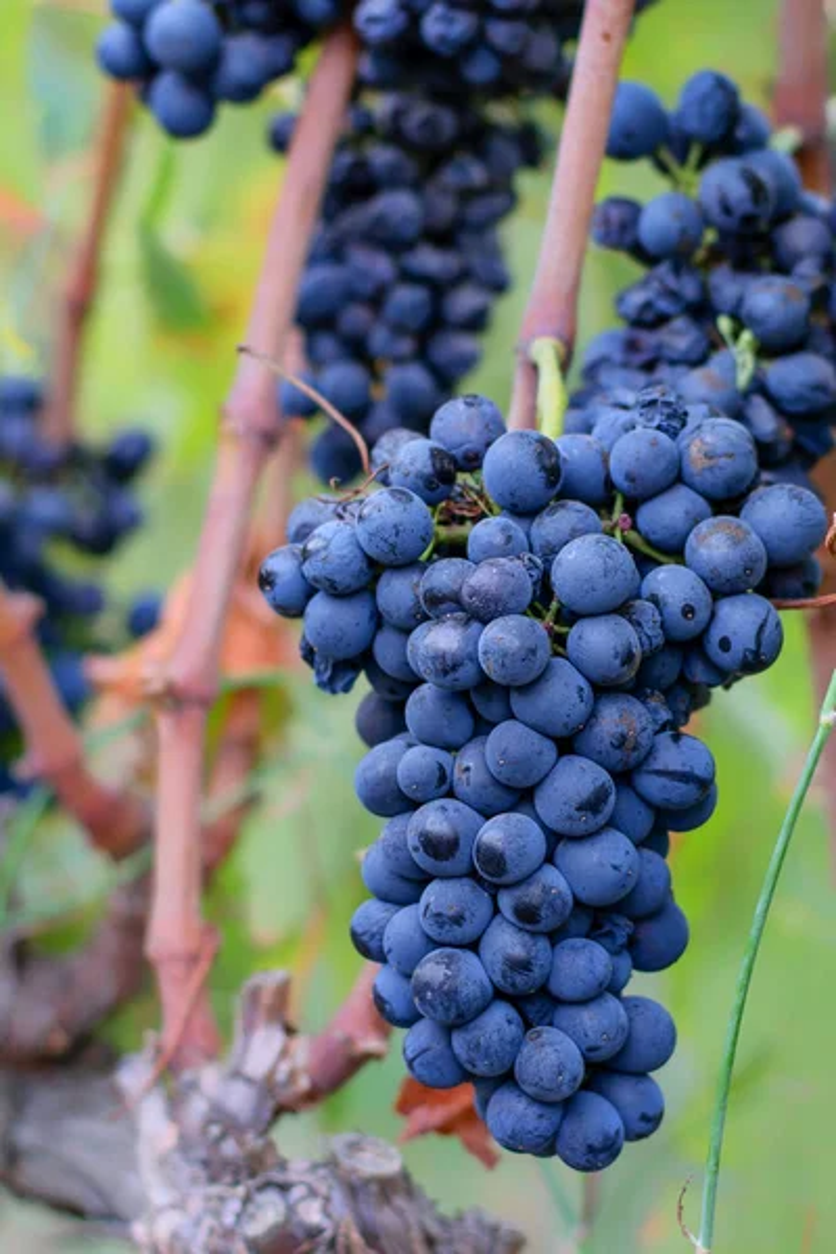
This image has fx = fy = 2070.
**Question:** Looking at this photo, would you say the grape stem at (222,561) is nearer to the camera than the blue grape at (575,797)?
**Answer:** nope

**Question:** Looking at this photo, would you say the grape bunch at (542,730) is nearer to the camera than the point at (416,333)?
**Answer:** yep

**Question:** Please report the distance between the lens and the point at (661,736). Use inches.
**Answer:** 17.9 inches

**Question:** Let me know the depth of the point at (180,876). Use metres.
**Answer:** 0.577 metres

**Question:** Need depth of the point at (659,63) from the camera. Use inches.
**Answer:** 29.9 inches

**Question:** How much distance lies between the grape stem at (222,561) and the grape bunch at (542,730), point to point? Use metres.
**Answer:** 0.184 metres

